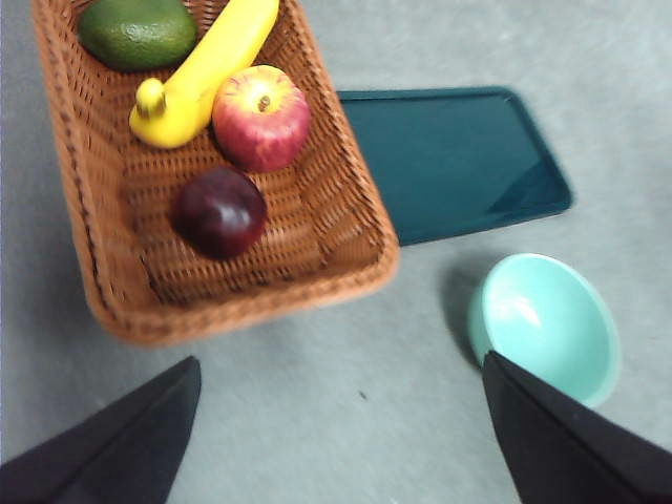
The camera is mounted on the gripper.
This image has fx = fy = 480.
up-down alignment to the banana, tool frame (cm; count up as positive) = 7
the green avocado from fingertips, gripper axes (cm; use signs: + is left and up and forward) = (15, 10, 27)
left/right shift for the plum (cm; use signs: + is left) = 8
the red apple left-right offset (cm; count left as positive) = 6
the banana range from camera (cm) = 35
